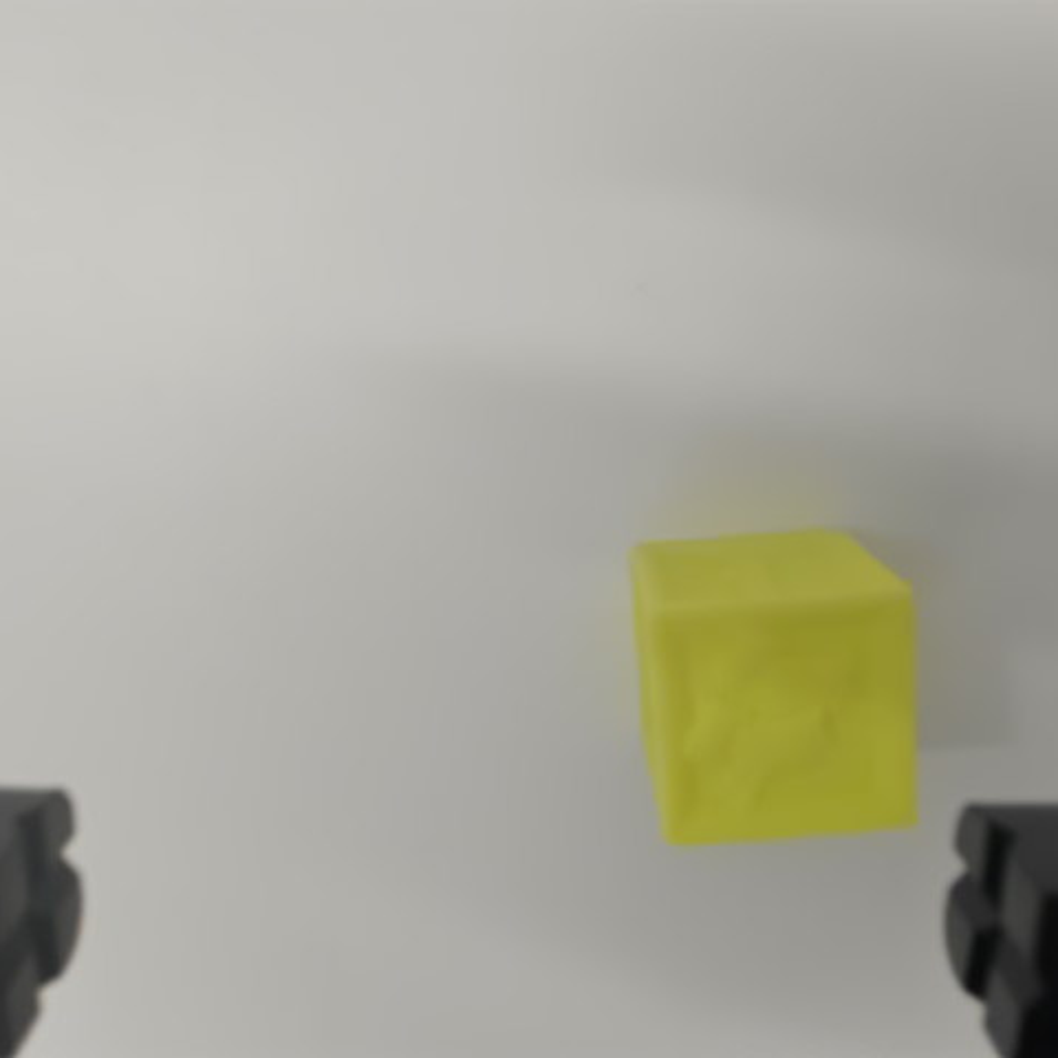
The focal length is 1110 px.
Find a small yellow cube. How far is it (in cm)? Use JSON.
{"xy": [774, 633], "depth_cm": 23.3}
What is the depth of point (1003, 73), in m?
0.251
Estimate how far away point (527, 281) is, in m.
0.263
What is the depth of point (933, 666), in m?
0.285
